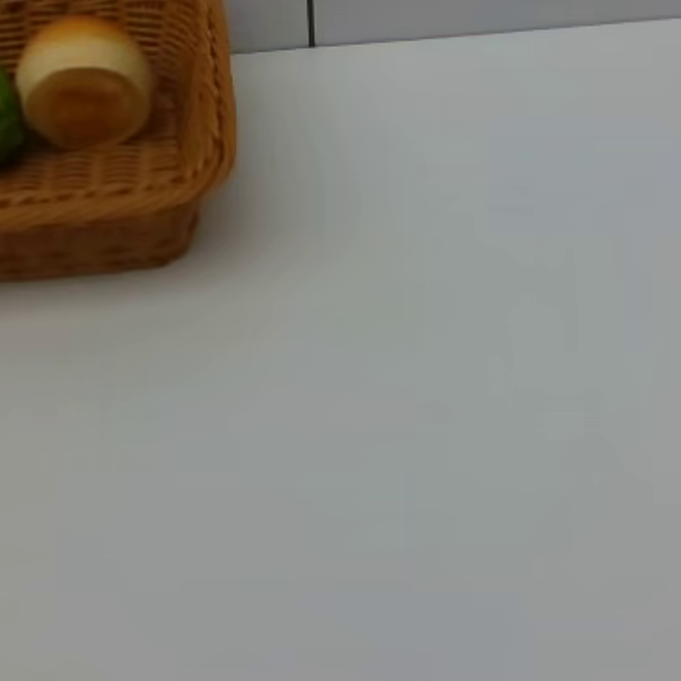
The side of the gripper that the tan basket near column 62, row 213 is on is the left.
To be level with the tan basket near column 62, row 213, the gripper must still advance 0.370 m.
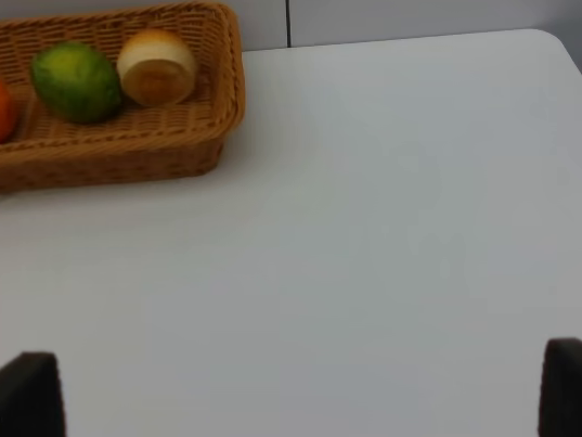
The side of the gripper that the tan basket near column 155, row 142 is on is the left.
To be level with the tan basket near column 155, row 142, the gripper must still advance 0.372 m.
